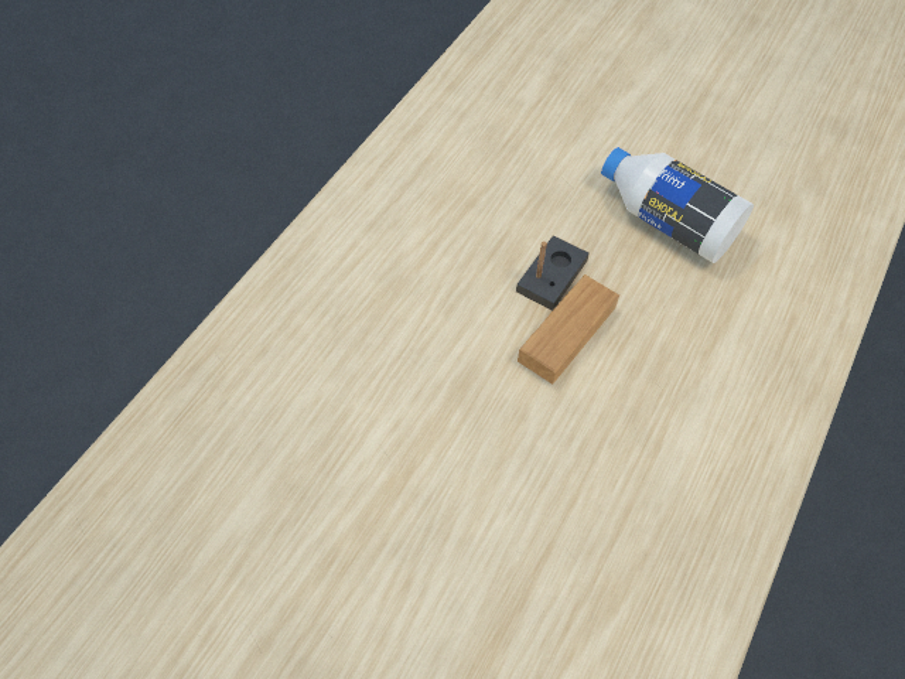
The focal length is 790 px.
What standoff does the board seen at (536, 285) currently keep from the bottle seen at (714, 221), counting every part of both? 6.1 cm
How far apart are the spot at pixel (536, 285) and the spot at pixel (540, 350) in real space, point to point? 7.5 cm
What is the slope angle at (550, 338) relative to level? 0 degrees
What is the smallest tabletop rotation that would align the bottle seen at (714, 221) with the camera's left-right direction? 41 degrees
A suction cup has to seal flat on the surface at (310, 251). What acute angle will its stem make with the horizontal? 90 degrees
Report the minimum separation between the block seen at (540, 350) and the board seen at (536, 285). 0.6 cm
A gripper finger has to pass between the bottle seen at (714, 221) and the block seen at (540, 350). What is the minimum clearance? 8.7 cm
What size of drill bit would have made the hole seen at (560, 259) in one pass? 1.9 cm
